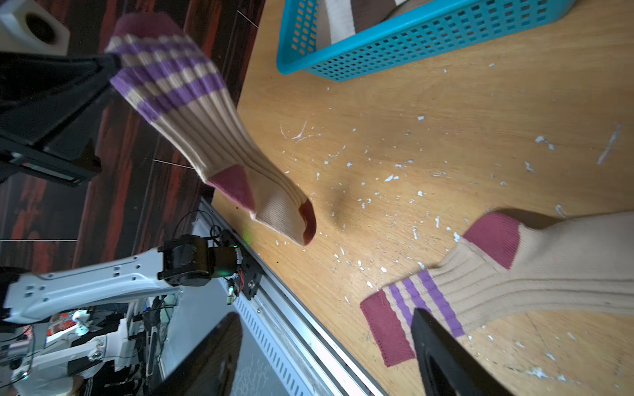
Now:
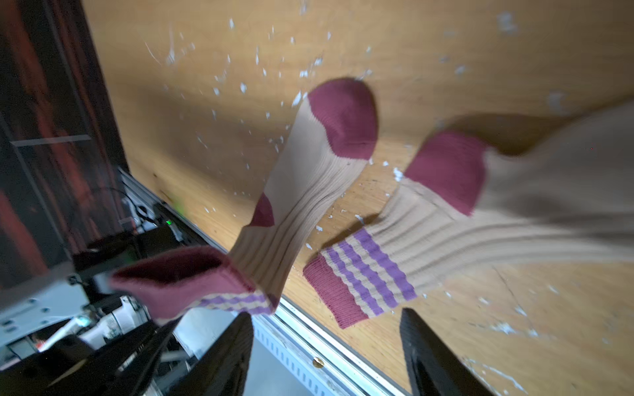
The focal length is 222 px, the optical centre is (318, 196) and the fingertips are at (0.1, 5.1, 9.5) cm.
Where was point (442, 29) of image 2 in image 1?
[492, 162]
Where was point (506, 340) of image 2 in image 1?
[539, 384]
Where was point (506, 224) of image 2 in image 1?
[535, 278]
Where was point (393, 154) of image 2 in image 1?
[455, 223]
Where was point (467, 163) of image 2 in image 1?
[506, 232]
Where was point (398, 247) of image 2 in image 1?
[452, 288]
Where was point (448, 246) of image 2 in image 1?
[492, 292]
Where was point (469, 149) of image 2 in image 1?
[507, 223]
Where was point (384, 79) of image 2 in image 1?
[453, 179]
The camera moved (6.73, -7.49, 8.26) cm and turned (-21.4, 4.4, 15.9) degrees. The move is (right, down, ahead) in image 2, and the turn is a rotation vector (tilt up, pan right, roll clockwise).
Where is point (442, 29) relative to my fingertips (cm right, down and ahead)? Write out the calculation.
Match in image 1: (492, 162)
Lens distortion: small
Corrected for the turn = (492, 162) rotated by (21.4, -4.4, -15.9) degrees = (465, 20)
Parallax in x = 465 - 442 = 23 px
Pixels from centre = 465 - 318 = 147 px
Depth = (focal length × move right - pixels from centre × move ahead) / parallax = (222 × 6.73 - 147 × 8.26) / 23 = (1494.06 - 1214.22) / 23 = 279.84 / 23 = 12.2 cm
Right of the camera ≈ 6.8 cm
Down from the camera ≈ -8.6 cm
Offset = (right, down, depth) - fingertips = (6.8, -8.6, 12.2) - (0.1, 5.1, 9.5) = (6.7, -13.7, 2.7) cm
Between the fingers? no
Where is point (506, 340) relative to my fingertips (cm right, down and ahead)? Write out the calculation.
Match in image 1: (539, 384)
Lens distortion: small
Corrected for the turn = (539, 384) rotated by (21.4, -4.4, -15.9) degrees = (501, 218)
Parallax in y = 218 - 340 = -122 px
Pixels from centre = 218 - 196 = 22 px
Depth = (focal length × move down - pixels from centre × move ahead) / parallax = (222 × (-7.49) - 22 × 8.26) / (-122) = (-1662.78 - 181.72) / (-122) = -1844.5 / (-122) = 15.1 cm
Right of the camera ≈ 12.8 cm
Down from the camera ≈ 9.1 cm
Offset = (right, down, depth) - fingertips = (12.8, 9.1, 15.1) - (0.1, 5.1, 9.5) = (12.7, 4.0, 5.6) cm
Between the fingers? no
